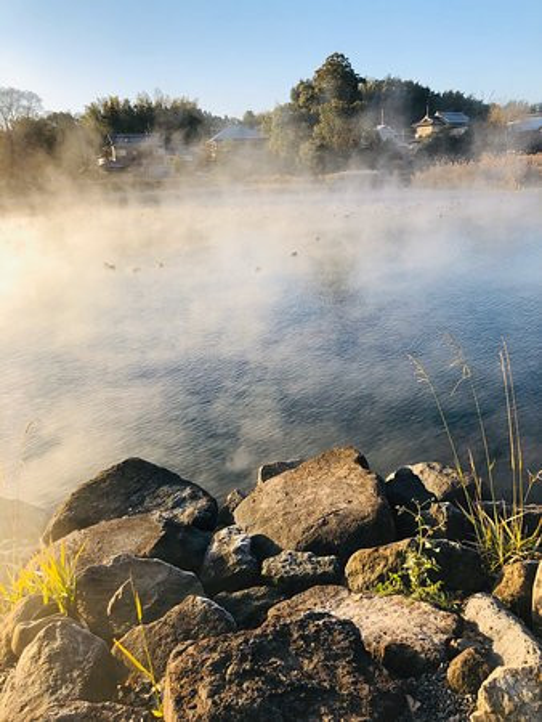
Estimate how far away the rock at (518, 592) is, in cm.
302.4
